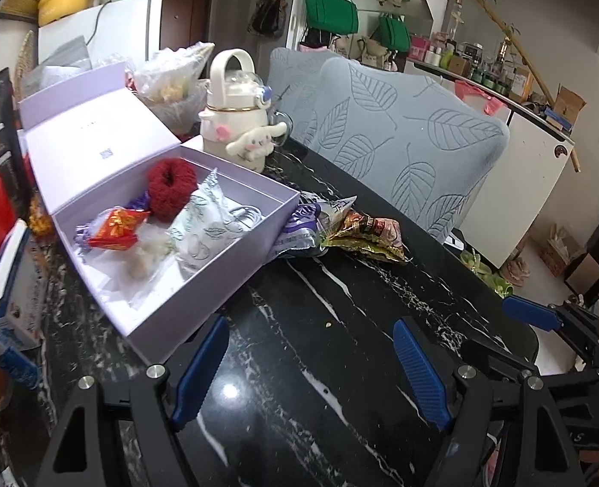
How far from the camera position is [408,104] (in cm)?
44.9

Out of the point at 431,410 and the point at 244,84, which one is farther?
the point at 244,84

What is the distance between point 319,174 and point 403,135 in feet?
0.629

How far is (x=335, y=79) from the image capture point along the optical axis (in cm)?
51.1

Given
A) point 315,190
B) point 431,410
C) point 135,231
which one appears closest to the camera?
point 431,410

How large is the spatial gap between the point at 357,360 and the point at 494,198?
59.87 inches

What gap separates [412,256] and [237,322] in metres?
0.227

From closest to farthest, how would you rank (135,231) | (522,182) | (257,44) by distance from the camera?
(135,231)
(522,182)
(257,44)

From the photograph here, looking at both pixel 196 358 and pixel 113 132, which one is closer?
pixel 196 358

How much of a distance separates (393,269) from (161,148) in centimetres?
35.5

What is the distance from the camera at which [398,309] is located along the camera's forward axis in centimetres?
25.2

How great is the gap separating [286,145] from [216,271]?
381 millimetres

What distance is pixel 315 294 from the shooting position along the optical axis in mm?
256

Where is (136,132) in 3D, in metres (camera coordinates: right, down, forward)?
(-0.250, -0.169, 0.318)

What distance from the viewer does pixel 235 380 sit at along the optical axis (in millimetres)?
184

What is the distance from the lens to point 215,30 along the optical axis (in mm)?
2506

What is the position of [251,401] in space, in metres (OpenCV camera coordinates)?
(-0.038, 0.120, 0.172)

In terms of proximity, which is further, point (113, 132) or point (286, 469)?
point (113, 132)

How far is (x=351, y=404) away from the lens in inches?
7.00

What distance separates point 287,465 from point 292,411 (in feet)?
0.146

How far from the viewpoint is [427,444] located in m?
0.149

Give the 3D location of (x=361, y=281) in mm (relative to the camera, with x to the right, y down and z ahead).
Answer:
(66, 41, 274)

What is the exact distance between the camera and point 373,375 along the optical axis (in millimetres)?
198
